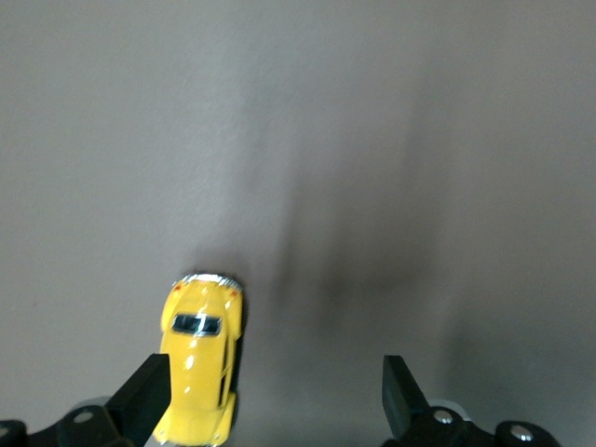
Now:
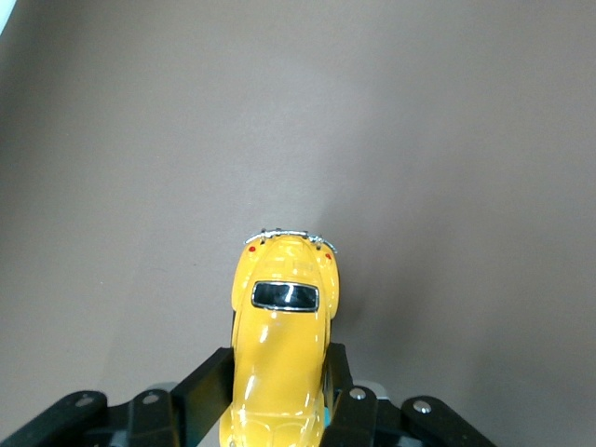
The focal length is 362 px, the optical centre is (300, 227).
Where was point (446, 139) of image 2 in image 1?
[375, 37]
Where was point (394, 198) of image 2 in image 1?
[312, 146]
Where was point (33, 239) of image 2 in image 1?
out of view
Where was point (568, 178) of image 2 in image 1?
[563, 67]
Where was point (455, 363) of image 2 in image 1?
[440, 362]
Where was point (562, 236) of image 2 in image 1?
[562, 155]
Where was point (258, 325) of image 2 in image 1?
moved
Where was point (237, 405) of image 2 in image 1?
moved
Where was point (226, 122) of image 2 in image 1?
[19, 71]
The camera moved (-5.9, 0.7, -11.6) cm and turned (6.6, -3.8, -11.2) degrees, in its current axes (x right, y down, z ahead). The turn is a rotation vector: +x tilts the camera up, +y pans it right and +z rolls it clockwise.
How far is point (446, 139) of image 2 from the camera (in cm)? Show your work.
Same point in image 1: (375, 37)
Lens distortion: small
Corrected for the turn = (375, 37) rotated by (-6.6, 3.8, 11.2) degrees = (427, 104)
Shift in y = 104 - 139 = -35 px
Pixels from centre = 104 - 227 = -123 px
Depth = (focal length * move down - pixels from centre * move ahead) / shift = (362 * 0.7 - (-123) * (-11.6)) / (-35) = (253.4 - 1426.8) / (-35) = -1173.4 / (-35) = 33.5 cm
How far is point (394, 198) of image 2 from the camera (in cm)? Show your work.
Same point in image 1: (312, 146)
Lens distortion: small
Corrected for the turn = (312, 146) rotated by (-6.6, 3.8, 11.2) degrees = (347, 194)
Shift in x = 347 - 394 = -47 px
Pixels from centre = 347 - 300 = 47 px
Depth = (focal length * move right - pixels from centre * move ahead) / shift = (362 * (-5.9) - 47 * (-11.6)) / (-47) = (-2135.8 - (-545.2)) / (-47) = -1590.6 / (-47) = 33.8 cm
